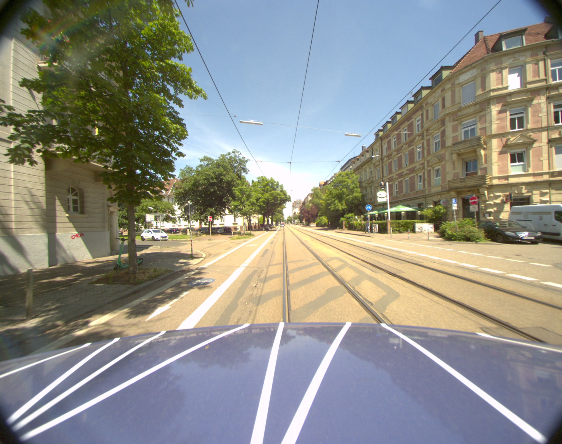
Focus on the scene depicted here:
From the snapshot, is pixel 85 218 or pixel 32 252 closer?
pixel 32 252

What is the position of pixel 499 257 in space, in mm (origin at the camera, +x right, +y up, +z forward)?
(9490, -1444, 8608)

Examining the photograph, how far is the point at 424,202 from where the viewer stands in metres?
23.8

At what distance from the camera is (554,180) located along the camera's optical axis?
52.6ft

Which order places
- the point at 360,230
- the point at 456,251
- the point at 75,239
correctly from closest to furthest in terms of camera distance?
the point at 75,239
the point at 456,251
the point at 360,230

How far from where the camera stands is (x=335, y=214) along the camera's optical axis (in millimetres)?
41408

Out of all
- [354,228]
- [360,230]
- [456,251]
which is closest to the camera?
[456,251]

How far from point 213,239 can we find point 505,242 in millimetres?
25556

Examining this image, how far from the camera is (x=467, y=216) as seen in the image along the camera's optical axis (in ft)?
62.6

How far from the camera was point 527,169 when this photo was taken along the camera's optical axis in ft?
54.5

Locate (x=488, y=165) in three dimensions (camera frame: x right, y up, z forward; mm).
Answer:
(18373, 5222, 17549)

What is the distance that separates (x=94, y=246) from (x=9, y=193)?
374 cm

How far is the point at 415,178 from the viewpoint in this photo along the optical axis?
25.4 m

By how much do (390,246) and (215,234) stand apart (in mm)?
25943

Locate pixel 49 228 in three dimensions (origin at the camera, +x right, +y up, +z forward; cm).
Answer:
(-921, -15, 781)

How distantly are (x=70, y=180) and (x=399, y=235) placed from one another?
925 inches

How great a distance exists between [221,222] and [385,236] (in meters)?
36.8

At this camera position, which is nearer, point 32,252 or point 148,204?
point 148,204

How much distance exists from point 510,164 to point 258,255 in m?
27.7

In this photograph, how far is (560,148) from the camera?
1605cm

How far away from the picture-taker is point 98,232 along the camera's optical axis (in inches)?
389

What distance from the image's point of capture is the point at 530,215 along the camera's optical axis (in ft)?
44.9

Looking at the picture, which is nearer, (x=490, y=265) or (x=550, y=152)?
(x=490, y=265)
